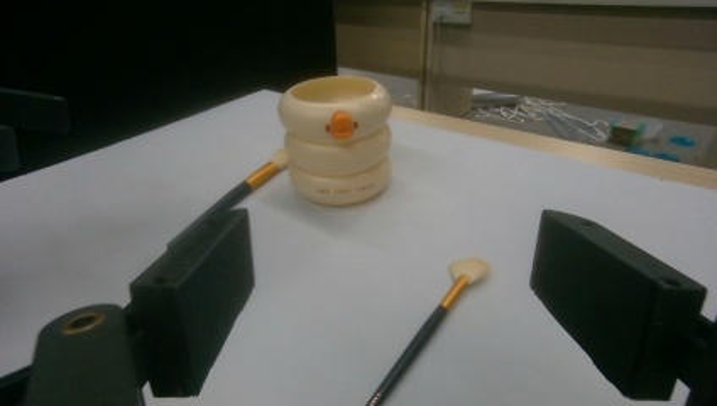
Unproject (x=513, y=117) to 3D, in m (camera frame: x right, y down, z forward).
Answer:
(0.933, -0.511, 2.202)

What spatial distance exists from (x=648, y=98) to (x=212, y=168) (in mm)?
1556

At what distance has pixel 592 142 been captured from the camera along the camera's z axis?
1.895m

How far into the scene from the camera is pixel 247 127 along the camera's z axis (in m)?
0.520

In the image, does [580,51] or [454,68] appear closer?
[580,51]

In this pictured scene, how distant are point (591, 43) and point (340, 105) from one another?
144.0cm

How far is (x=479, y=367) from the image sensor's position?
208 mm

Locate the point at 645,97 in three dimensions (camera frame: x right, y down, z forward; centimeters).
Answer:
(104.5, -38.3, 132.6)

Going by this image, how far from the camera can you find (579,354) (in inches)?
8.34

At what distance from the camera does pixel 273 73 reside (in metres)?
1.250

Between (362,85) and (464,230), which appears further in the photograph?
(362,85)

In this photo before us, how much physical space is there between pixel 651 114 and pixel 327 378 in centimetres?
163.9

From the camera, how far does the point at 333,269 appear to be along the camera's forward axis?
0.917 feet

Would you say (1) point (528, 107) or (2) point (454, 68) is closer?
(2) point (454, 68)

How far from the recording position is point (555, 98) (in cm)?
150.3

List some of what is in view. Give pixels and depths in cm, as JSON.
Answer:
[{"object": "orange beak", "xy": [340, 124], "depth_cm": 29.3}]

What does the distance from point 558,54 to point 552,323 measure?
149.7cm

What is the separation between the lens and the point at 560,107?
90.39 inches
